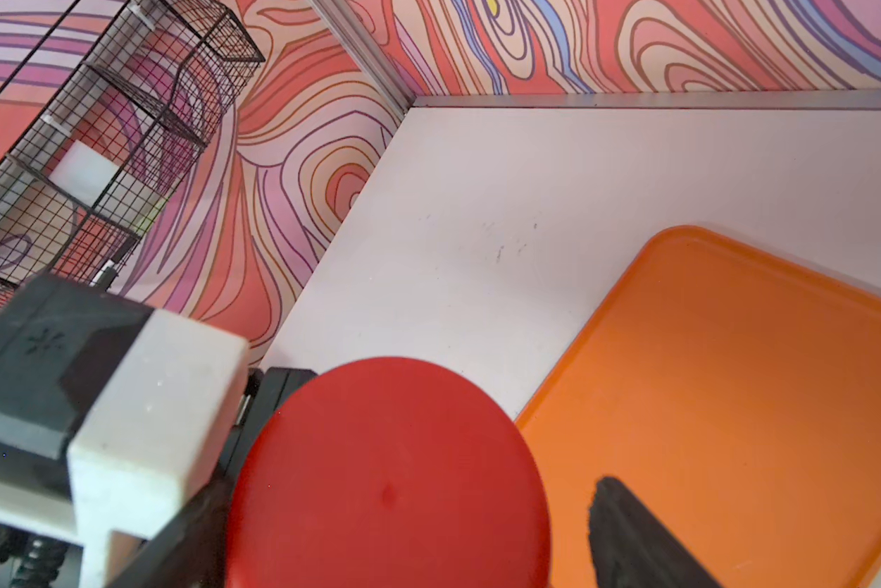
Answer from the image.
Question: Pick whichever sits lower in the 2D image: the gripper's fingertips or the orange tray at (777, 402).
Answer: the gripper's fingertips

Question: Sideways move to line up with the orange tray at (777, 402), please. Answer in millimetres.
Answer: 264 millimeters right

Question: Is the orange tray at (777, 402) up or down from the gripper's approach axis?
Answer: down

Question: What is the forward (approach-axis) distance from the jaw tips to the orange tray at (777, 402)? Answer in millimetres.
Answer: 198 millimeters

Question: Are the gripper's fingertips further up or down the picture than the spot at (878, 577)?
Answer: up

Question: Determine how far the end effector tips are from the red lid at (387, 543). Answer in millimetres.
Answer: 13 millimeters

